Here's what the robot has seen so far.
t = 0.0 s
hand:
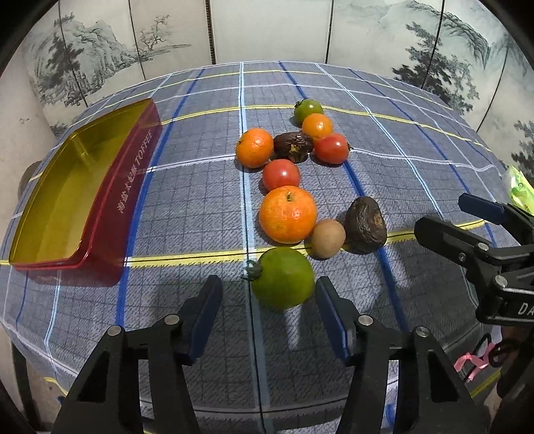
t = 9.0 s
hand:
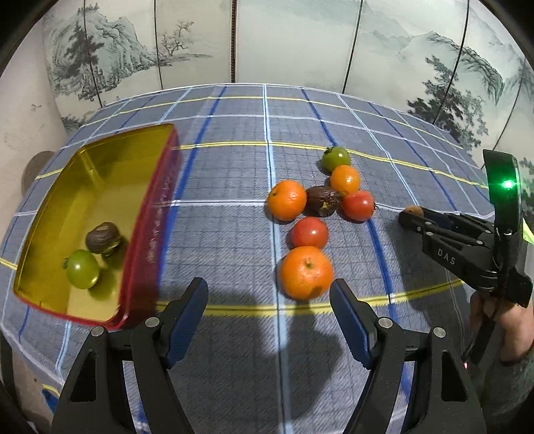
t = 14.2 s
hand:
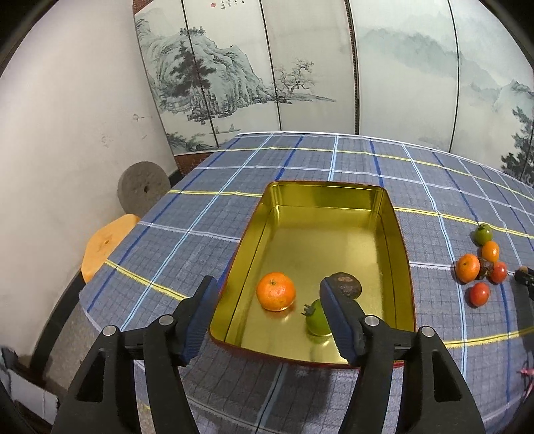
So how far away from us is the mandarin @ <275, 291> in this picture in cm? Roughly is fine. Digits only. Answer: 19
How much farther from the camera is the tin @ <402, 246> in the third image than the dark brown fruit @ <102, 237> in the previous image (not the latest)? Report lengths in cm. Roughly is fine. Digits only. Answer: 4
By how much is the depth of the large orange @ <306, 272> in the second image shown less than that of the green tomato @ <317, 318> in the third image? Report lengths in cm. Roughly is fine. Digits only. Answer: 3
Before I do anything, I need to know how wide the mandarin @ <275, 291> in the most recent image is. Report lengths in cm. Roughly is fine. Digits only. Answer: 4
